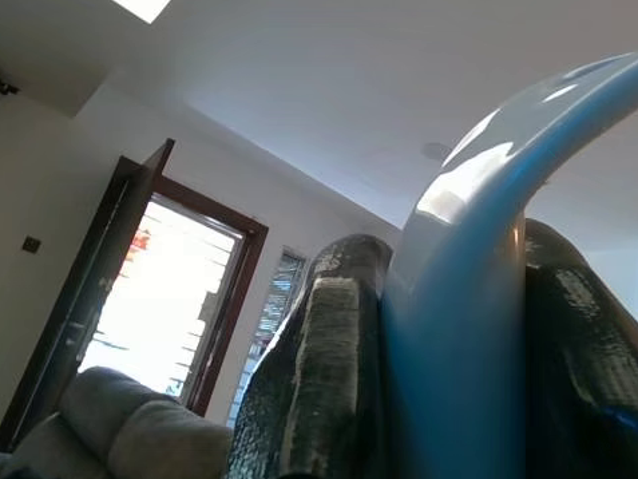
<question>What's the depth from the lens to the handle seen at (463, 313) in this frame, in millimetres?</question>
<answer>64 mm, roughly.</answer>
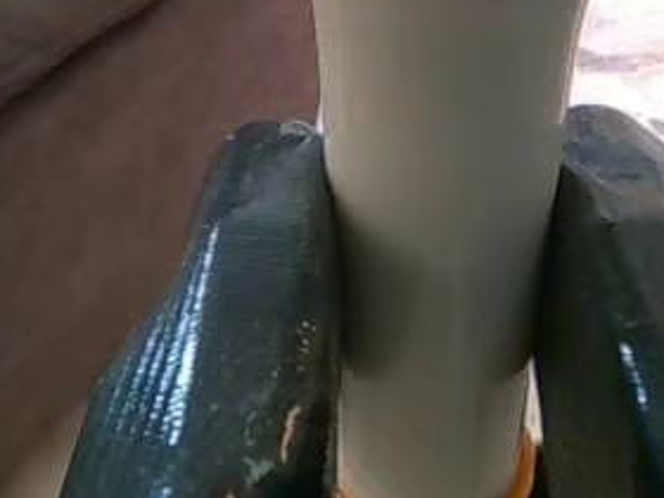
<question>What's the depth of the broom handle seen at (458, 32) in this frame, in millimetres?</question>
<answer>67 mm, roughly.</answer>
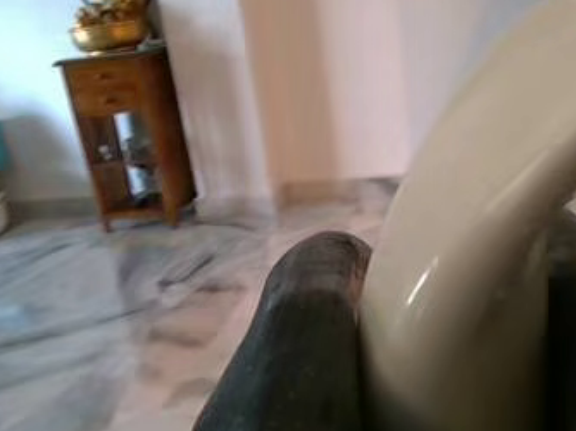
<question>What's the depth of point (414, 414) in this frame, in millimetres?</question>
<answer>65 mm, roughly.</answer>
